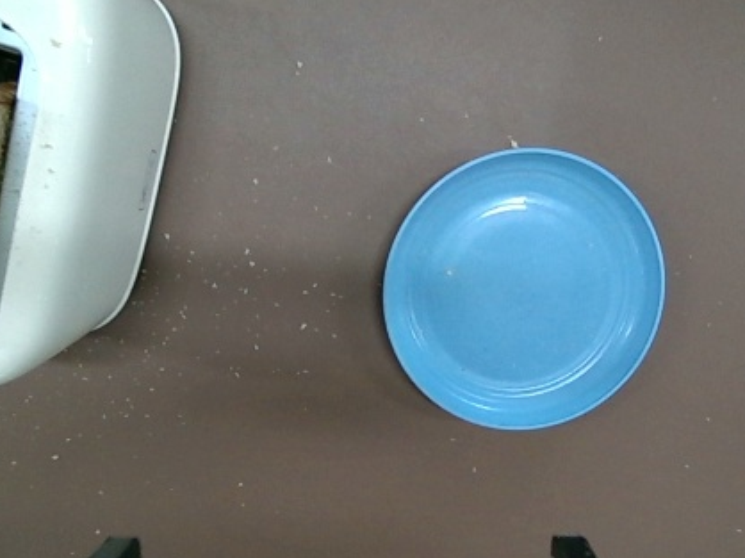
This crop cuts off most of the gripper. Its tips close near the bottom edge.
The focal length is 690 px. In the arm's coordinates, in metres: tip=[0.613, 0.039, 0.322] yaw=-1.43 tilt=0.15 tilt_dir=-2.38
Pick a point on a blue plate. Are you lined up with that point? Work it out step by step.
Blue plate: pixel (523, 286)
Spot straight below the gripper: (335, 280)
Error right in the image: about 0.133 m
Error up in the image: about -0.008 m
Image right, in the arm's axes = (cos(yaw), sin(yaw)) = (cos(-1.43), sin(-1.43)) = (0.140, -0.990)
Image up, in the arm's axes = (-sin(yaw), cos(yaw)) = (0.990, 0.140)
Move = error right * image right + error up * image up = 0.133 * (0.140, -0.990) + (-0.008) * (0.990, 0.140) = (0.011, -0.133) m
Goal = tip + move = (0.613, 0.039) + (0.011, -0.133) = (0.624, -0.094) m
Distance to move = sqrt(0.011^2 + (-0.133)^2) = 0.133 m
Lined up (within 0.02 m)? 0.133 >= 0.02, so no
